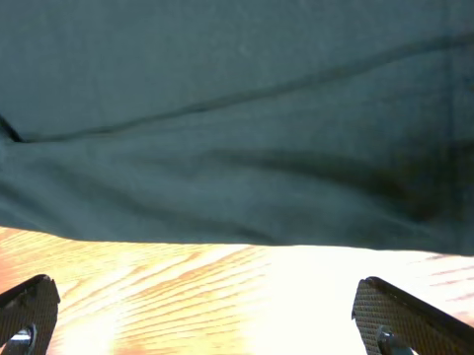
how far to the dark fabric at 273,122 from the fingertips Something like 15.2 centimetres.
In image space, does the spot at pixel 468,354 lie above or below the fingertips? In the image, the spot at pixel 468,354 is below the fingertips.
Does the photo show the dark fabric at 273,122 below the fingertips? No.
